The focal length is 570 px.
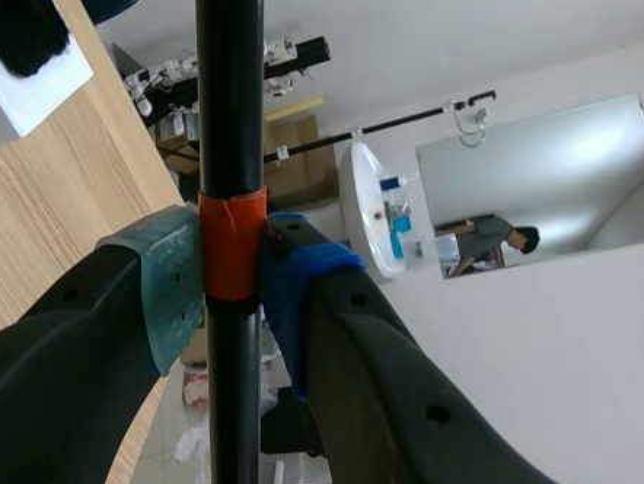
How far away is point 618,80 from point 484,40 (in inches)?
26.77

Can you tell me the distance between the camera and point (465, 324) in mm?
2547

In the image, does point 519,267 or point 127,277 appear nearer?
point 127,277

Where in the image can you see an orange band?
(232, 220)

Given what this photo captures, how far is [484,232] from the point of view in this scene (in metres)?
2.586

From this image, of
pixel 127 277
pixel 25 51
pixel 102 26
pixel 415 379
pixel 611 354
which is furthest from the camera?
pixel 611 354

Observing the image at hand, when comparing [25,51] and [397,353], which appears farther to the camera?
[25,51]

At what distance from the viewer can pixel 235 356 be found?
123 millimetres

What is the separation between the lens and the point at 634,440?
232.9 cm

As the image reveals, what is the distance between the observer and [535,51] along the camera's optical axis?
7.897 feet

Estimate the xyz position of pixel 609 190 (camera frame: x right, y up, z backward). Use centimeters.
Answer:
(121.3, 22.0, -246.9)

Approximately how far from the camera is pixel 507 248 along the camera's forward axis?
100.57 inches

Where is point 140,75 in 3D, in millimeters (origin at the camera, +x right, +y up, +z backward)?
(-629, 578, -1915)

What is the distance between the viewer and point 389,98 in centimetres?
256.9

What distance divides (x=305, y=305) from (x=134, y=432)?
484 mm

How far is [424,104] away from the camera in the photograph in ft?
8.783

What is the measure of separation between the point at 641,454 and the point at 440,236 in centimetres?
114.9

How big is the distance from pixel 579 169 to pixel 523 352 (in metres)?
0.816
